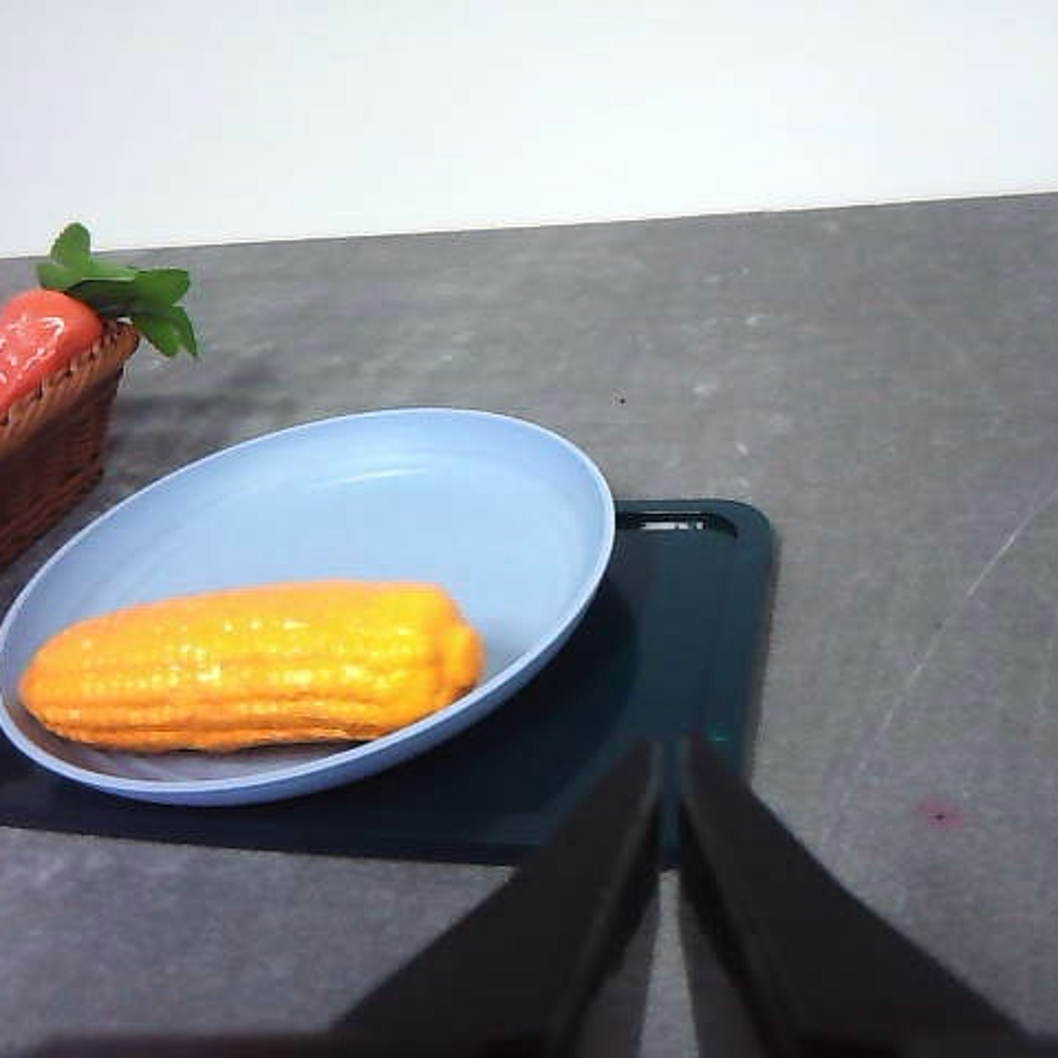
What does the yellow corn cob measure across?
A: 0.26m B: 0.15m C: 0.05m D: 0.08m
C
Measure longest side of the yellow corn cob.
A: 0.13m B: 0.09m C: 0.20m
A
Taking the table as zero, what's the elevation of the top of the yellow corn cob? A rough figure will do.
0.05m
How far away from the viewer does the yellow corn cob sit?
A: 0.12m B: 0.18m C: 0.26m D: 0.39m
C
